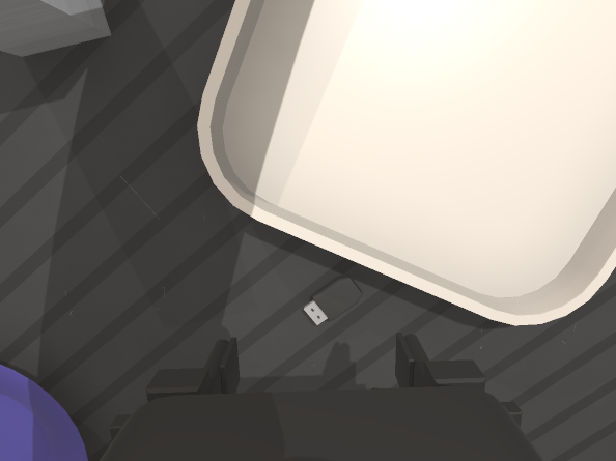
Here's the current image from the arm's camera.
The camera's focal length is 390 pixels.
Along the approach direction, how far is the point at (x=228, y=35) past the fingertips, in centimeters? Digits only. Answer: 5.1
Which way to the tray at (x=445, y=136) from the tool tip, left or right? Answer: right
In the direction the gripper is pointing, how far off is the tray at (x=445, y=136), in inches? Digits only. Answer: 3.0
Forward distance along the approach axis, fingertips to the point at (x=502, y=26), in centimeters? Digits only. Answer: 7.4
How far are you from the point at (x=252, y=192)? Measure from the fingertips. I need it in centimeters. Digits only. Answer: 10.4
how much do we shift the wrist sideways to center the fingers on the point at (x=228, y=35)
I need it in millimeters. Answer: 40 to the left
